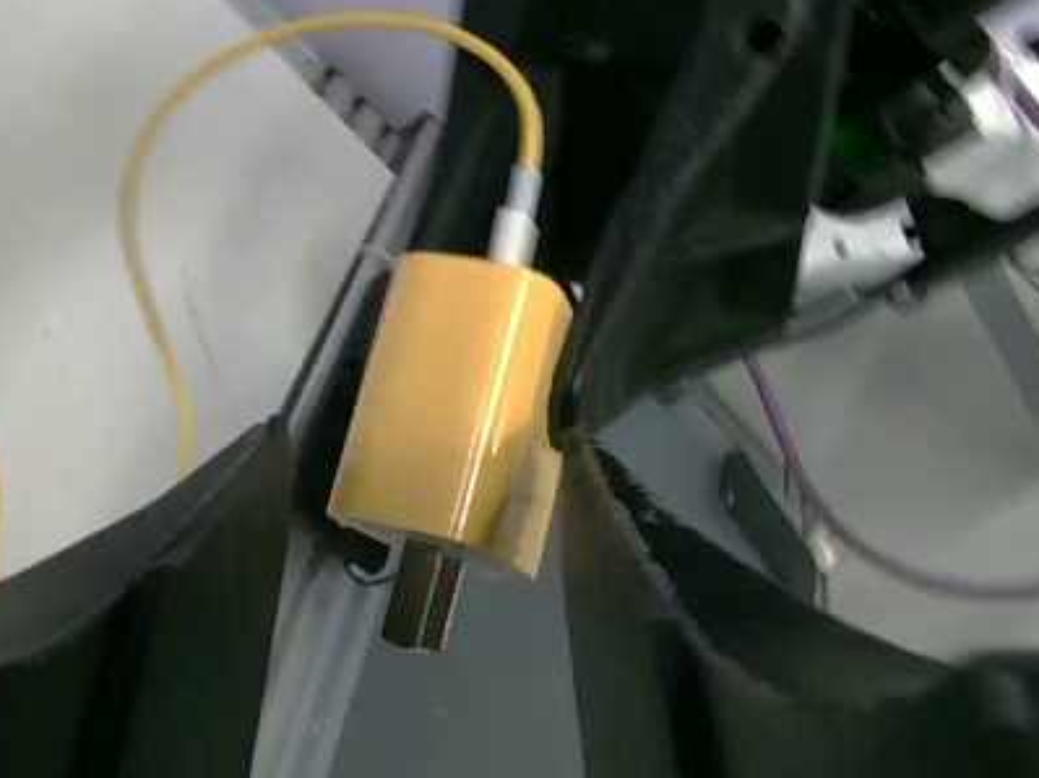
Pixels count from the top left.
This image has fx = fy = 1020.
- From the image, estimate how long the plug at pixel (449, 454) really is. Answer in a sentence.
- The longest side of the plug at pixel (449, 454) is approximately 0.044 m.
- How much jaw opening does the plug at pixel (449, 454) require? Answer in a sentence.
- The estimated width of the plug at pixel (449, 454) is 0.029 m.
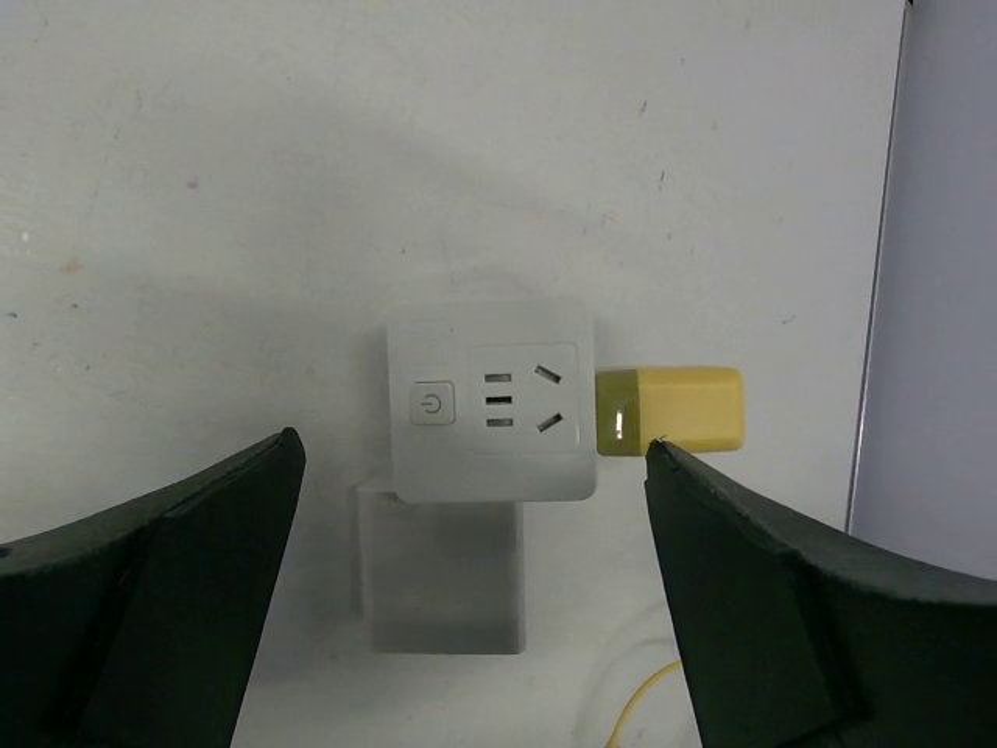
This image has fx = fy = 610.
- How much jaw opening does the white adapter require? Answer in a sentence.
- The estimated width of the white adapter is 0.058 m.
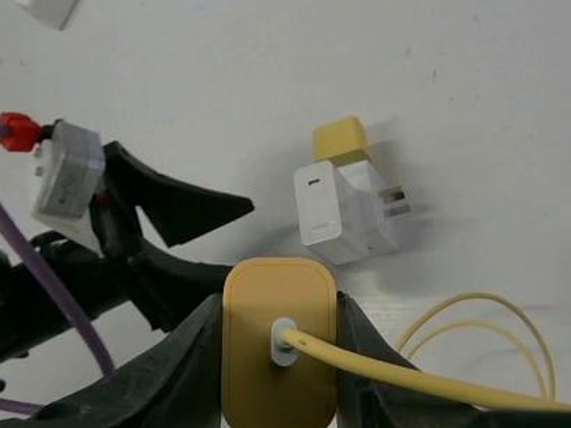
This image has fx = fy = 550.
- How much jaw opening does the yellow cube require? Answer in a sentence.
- The estimated width of the yellow cube is 0.042 m.
